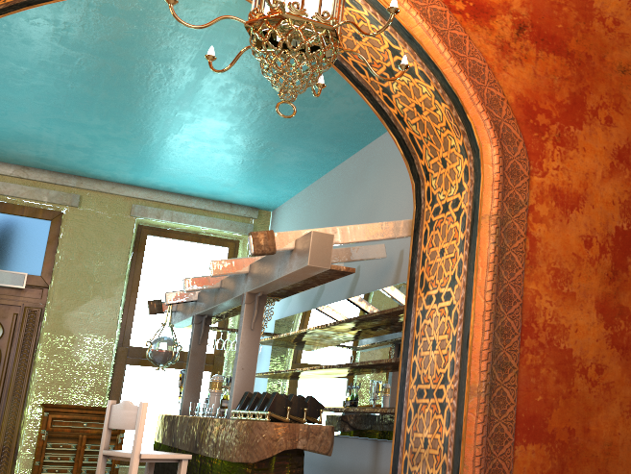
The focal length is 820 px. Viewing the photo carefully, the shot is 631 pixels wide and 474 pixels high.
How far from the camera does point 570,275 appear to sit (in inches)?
222

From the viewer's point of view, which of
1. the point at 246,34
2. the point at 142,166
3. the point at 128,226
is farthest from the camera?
the point at 128,226

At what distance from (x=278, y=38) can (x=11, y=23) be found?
4234mm

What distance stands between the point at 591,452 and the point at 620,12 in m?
3.36

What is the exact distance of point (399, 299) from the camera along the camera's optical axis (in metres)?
7.86

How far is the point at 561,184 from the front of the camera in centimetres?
574

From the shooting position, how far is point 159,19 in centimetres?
717

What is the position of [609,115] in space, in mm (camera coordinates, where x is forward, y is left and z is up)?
(6001, -2229, 930)

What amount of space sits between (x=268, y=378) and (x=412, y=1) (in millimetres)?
6883

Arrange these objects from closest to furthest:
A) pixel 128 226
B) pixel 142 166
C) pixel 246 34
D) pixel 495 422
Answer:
pixel 495 422
pixel 246 34
pixel 142 166
pixel 128 226

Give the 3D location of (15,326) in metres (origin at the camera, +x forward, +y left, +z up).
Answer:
(12.06, 3.99, -1.23)

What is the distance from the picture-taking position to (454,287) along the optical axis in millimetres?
5680

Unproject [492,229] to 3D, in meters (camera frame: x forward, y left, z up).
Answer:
(5.39, -1.19, 0.05)

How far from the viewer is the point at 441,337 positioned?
5.74m

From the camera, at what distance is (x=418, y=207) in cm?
652

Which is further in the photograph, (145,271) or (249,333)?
(145,271)

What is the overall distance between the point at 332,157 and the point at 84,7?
3.83 m

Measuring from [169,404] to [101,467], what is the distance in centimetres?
583

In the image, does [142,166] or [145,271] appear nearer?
[142,166]

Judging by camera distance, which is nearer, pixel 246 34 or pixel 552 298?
pixel 552 298

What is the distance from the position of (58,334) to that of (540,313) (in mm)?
8213

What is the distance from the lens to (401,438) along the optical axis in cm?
606

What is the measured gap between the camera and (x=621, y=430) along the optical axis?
5558 millimetres
